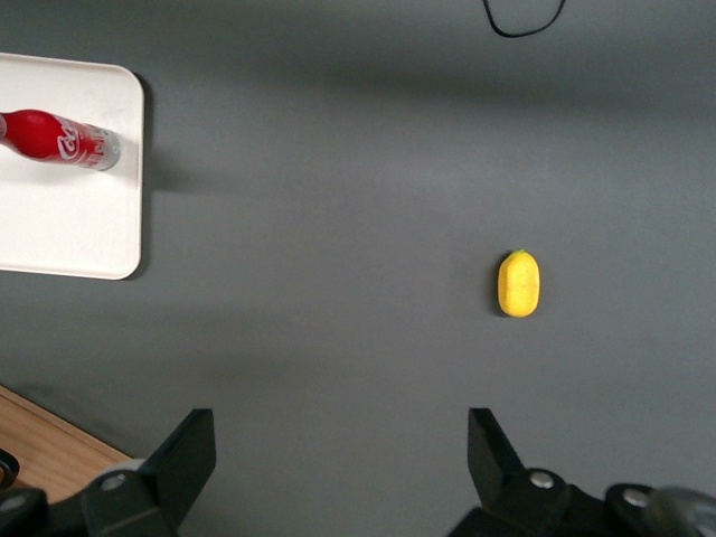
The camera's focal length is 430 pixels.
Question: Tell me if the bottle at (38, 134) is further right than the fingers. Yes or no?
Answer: No.

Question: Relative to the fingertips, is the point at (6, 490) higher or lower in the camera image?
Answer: Lower.

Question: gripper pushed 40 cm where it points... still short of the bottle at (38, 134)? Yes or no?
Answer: No.

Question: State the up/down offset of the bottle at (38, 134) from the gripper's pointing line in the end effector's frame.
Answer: Up: 14.9 cm.

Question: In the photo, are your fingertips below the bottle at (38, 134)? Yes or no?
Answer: Yes.

